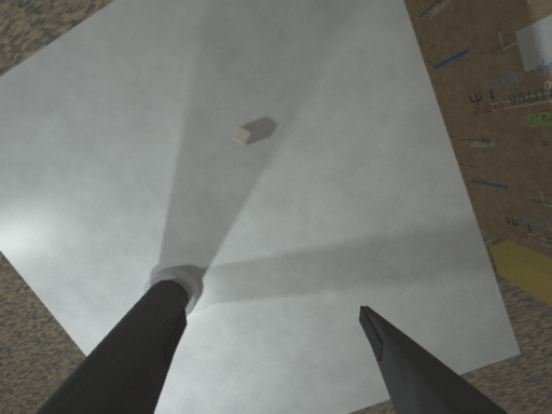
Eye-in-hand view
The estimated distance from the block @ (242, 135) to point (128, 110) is 17.3 cm.
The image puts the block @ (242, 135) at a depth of 34.4 cm.
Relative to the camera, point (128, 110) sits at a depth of 35.9 cm.
